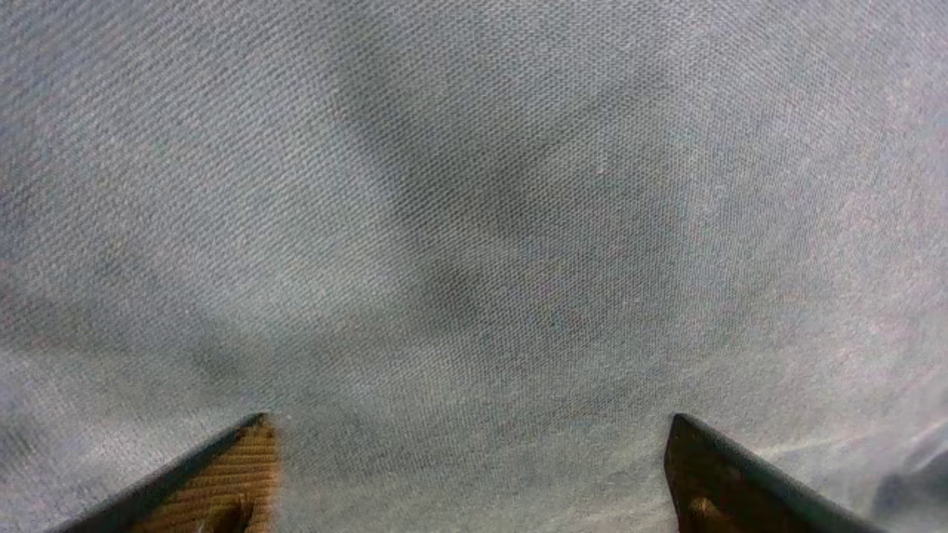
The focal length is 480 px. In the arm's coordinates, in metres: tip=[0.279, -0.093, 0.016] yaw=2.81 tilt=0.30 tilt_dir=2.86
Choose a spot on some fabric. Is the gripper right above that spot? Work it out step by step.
Fabric: at (465, 230)
Going straight down, the gripper lands at: (437, 354)
Error right in the image ≈ 0.008 m
Error up in the image ≈ 0.033 m
Image right, in the arm's axes = (cos(yaw), sin(yaw)) = (cos(2.81), sin(2.81)) = (-0.946, 0.326)
Image up, in the arm's axes = (-sin(yaw), cos(yaw)) = (-0.326, -0.946)
Move = error right × image right + error up × image up = 0.008 × (-0.946, 0.326) + 0.033 × (-0.326, -0.946) = (-0.018, -0.029) m
Target = tip + move = (0.279, -0.093) + (-0.018, -0.029) = (0.261, -0.122) m
Distance to move = √((-0.018)² + (-0.029)²) = 0.034 m
Lined up (within 0.02 m)? 0.034 ≥ 0.02, so no
